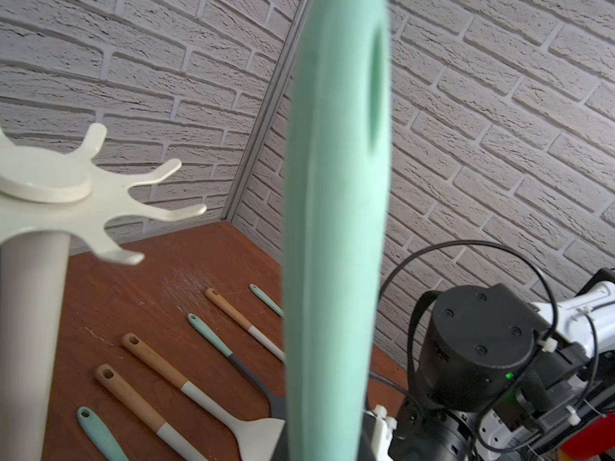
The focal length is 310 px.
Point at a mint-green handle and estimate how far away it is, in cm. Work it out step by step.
Location: (195, 319)
Edge pixels: (188, 313), (230, 355)
Apparent size = √((230 − 188)² + (355 − 313)²) = 59 px
Actual size ≈ 11.3 cm
Distance = focal length × actual size ÷ apparent size = 310 × 11.3 ÷ 59 = 59.4 cm
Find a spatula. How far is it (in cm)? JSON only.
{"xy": [257, 434], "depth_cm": 47.5}
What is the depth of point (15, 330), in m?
0.12
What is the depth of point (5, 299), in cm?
11.7
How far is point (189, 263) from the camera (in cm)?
71.8
